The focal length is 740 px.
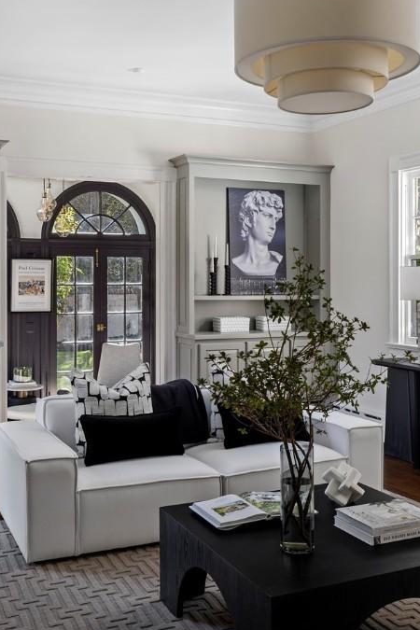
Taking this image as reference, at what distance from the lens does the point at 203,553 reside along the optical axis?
2.57 meters

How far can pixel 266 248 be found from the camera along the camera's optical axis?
6.67m

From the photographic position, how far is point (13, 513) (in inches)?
139

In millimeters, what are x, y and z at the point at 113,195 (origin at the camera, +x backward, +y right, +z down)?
(-8391, -1087, -1345)

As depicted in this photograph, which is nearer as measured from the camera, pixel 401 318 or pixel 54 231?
pixel 401 318

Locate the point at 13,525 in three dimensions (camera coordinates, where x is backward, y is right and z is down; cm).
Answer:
(-354, -93, 100)

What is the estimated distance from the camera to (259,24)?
2.35 meters

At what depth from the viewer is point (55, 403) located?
13.2 feet

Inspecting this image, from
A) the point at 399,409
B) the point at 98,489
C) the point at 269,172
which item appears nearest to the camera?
the point at 98,489

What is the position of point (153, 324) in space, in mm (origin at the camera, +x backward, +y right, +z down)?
(-8603, -653, 108)

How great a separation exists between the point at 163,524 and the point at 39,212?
4838 mm

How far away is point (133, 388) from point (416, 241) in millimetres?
2864

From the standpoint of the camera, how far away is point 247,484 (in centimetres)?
369

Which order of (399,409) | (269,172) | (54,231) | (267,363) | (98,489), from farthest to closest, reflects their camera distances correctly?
(54,231) → (269,172) → (399,409) → (98,489) → (267,363)

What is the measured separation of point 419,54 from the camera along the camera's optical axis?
7.91ft

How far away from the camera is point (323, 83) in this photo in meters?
2.51

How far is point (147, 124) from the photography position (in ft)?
20.7

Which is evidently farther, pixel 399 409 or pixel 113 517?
pixel 399 409

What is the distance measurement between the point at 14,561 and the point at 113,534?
0.45 meters

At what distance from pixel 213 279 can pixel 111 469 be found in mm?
3075

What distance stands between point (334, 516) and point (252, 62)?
1.68m

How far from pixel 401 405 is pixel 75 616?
3.18 meters
